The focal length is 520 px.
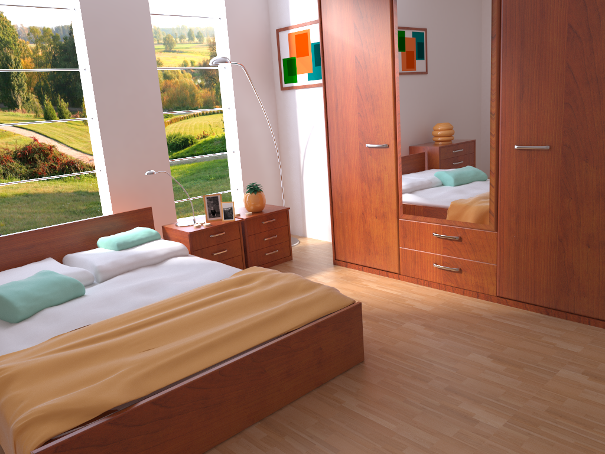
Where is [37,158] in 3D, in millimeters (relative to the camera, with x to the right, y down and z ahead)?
(-2721, -707, 5380)

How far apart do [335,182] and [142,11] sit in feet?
6.17

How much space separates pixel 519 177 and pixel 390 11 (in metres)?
1.26

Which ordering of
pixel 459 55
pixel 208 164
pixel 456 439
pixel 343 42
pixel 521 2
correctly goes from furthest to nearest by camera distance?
pixel 208 164
pixel 343 42
pixel 459 55
pixel 521 2
pixel 456 439

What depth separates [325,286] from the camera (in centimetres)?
258

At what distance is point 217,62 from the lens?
383cm

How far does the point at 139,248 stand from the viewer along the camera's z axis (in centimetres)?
330

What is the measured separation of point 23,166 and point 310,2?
3.31 m

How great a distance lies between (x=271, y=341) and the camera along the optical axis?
213 cm

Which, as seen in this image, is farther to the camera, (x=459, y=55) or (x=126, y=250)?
(x=126, y=250)

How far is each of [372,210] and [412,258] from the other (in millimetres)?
427

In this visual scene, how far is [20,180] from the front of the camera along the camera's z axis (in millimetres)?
5301

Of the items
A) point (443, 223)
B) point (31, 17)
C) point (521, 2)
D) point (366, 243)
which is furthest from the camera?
point (31, 17)

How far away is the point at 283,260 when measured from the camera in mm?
4122

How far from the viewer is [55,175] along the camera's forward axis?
5503 mm

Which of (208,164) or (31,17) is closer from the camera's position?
(31,17)

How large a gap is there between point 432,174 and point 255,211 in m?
1.40

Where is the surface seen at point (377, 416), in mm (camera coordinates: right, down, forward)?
(295, 741, 2049)

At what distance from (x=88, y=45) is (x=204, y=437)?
2.85 m

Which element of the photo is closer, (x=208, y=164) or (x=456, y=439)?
(x=456, y=439)

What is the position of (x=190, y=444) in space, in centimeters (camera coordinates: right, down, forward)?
(-40, 77, 186)

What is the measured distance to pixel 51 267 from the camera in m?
3.06

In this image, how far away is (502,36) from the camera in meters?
2.70
